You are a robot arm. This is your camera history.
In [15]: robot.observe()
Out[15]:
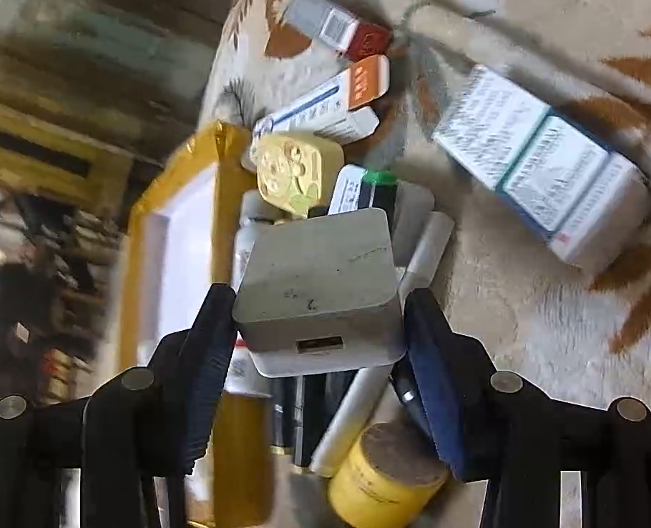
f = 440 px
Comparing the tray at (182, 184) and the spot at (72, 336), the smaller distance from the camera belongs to the tray at (182, 184).
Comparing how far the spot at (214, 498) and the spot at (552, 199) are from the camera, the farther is the spot at (214, 498).
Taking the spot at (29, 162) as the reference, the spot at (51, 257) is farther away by 0.95 m.
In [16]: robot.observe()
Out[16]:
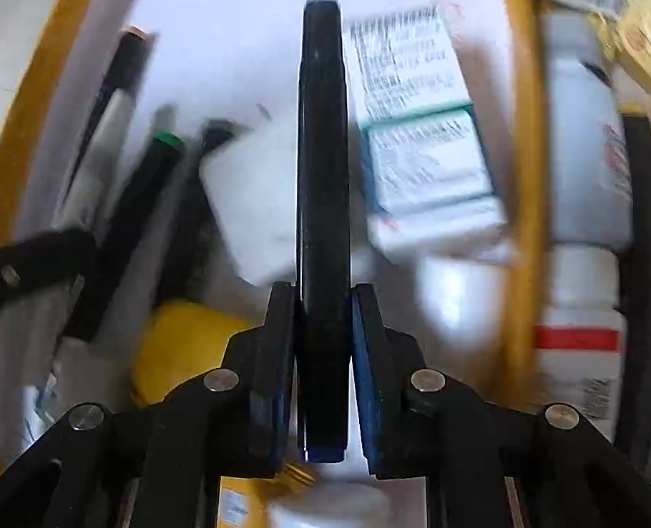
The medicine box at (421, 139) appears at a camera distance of 0.12 m.
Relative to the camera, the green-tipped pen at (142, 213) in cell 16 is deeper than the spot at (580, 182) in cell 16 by 0.06 m.
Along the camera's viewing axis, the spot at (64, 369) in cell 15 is 3.63 m out.
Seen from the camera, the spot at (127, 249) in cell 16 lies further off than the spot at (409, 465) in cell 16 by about 0.10 m.
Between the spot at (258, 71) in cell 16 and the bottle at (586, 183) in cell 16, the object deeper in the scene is the spot at (258, 71) in cell 16.
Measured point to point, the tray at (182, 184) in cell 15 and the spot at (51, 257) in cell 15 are 3.72 m apart.
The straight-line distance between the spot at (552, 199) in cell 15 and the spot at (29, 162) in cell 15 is 3.17 m.
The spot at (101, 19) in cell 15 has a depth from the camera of 1.33 m.
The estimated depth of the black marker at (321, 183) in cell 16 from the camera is 0.12 m.
